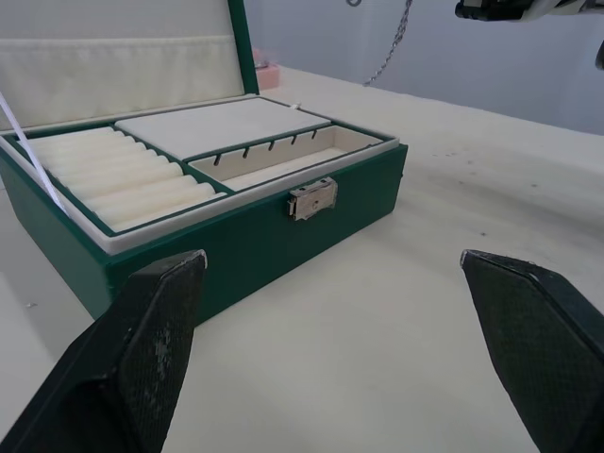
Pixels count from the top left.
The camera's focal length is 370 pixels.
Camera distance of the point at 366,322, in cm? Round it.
About 20 cm from the camera.

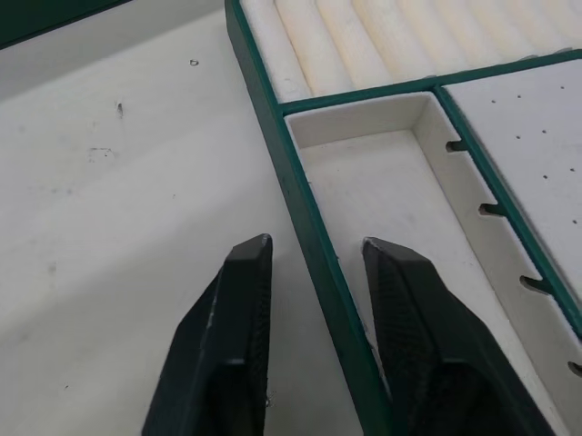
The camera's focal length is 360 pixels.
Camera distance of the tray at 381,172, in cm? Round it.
About 12 cm from the camera.

